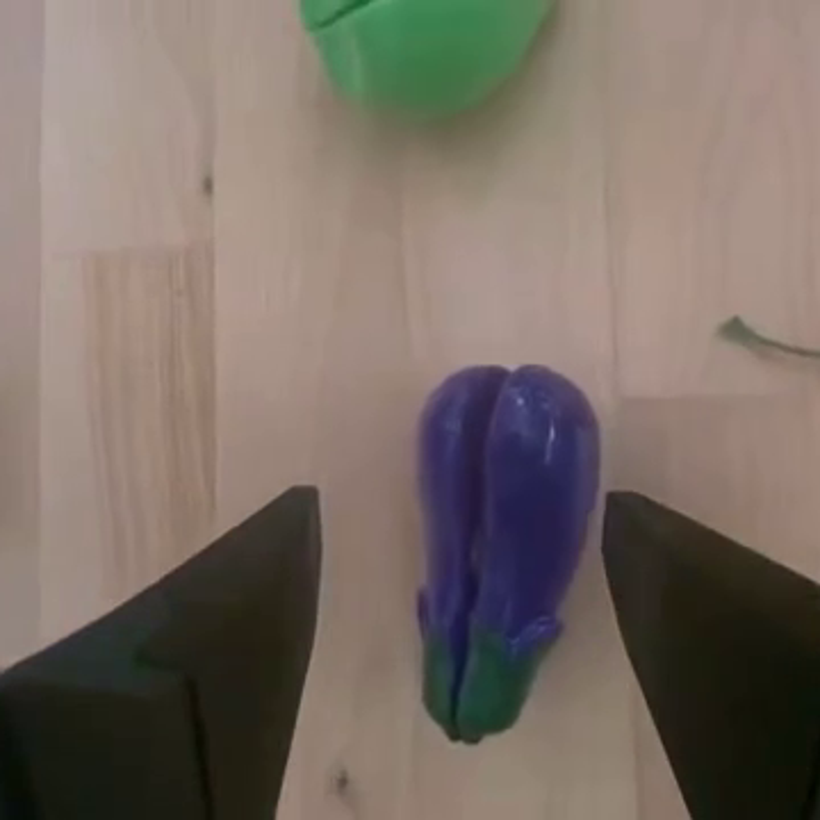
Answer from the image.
the purple toy eggplant at (509, 424) grip opening: 0.03 metres
object length the purple toy eggplant at (509, 424): 0.07 metres
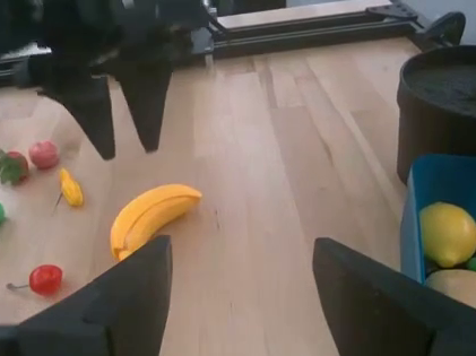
the banana at (167, 201) grip opening: 0.03 metres
object length the banana at (167, 201): 0.08 metres
